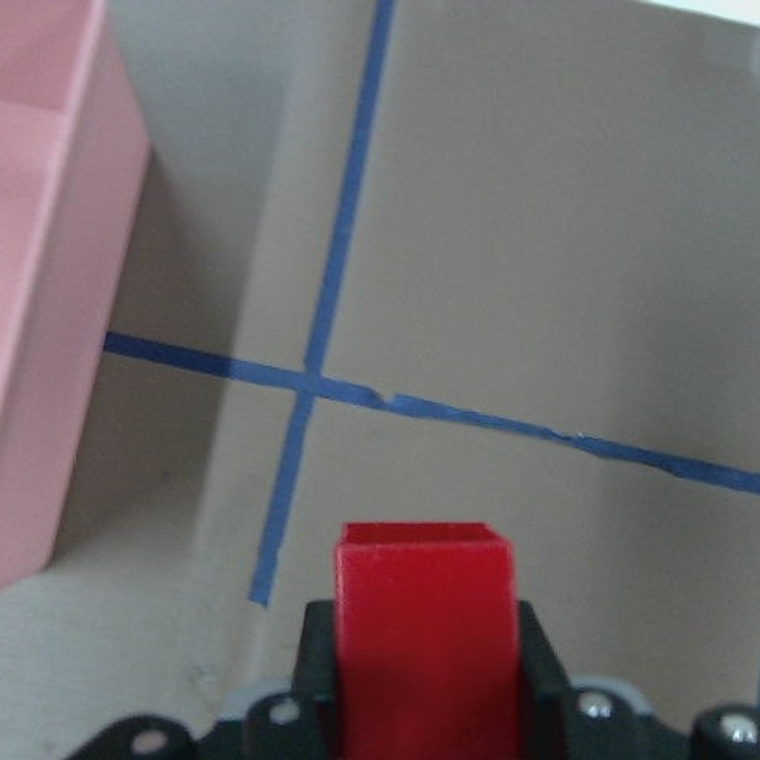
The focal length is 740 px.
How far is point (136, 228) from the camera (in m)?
0.363
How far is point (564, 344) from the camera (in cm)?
35.8
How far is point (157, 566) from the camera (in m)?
0.339
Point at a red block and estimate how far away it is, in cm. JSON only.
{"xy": [426, 594], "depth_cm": 12.2}
